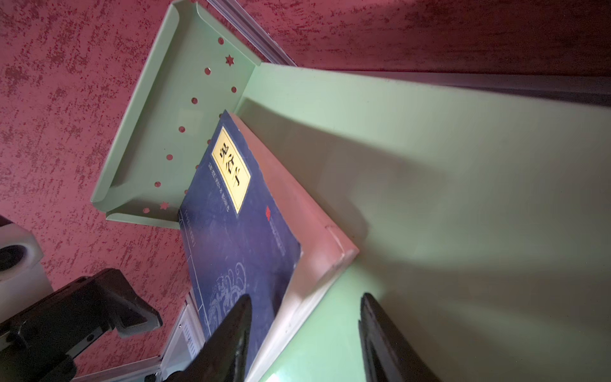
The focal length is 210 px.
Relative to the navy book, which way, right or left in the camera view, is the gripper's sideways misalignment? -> Right
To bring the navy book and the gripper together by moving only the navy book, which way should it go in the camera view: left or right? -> Right
